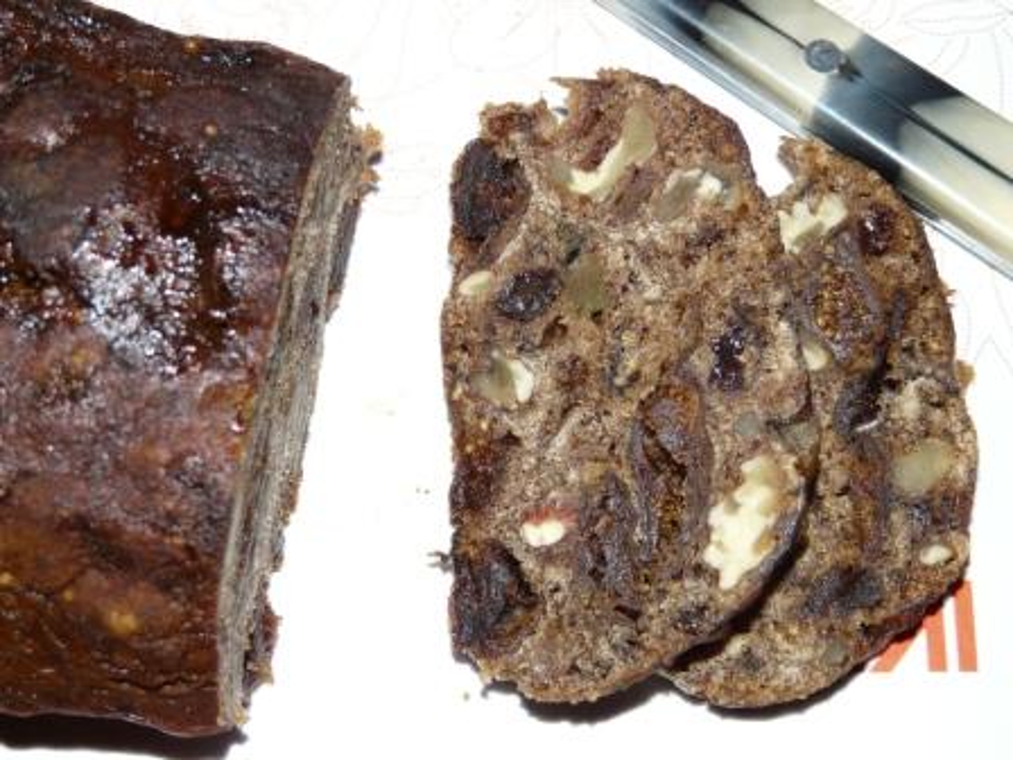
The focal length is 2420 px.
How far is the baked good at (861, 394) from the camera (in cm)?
46.5
